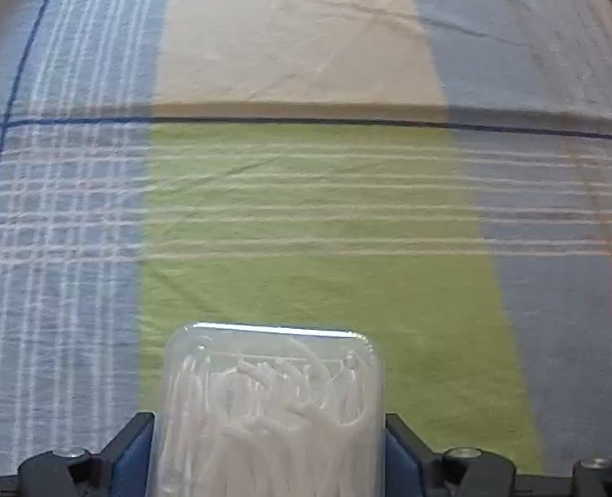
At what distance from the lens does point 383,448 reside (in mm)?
135

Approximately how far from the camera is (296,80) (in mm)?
300

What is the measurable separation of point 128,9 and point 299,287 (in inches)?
7.71

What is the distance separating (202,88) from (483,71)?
0.157m

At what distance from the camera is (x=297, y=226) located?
0.841 ft

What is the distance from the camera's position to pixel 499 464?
0.327 ft

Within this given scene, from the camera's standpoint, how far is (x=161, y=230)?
247 mm

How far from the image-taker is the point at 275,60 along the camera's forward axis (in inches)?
12.04

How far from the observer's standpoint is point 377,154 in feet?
0.928

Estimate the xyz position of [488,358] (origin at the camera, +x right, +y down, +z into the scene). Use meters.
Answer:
(0.074, 0.044, 0.234)

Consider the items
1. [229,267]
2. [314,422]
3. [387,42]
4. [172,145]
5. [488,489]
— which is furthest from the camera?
[387,42]

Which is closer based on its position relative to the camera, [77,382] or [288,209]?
[77,382]

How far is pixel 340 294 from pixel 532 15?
252 mm

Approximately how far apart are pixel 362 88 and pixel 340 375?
0.642ft

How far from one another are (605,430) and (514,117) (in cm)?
17.0

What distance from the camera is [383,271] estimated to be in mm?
249

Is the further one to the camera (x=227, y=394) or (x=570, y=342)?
(x=570, y=342)

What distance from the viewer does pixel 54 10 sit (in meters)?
0.311

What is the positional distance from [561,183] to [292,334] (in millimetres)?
202

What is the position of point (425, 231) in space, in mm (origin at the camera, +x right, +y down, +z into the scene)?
(53, -8, 264)

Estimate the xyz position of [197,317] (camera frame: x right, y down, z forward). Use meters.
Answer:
(-0.041, 0.026, 0.229)

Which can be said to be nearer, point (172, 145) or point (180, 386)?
point (180, 386)

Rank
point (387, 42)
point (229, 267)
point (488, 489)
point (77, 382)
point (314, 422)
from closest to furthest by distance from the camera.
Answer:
point (488, 489)
point (314, 422)
point (77, 382)
point (229, 267)
point (387, 42)
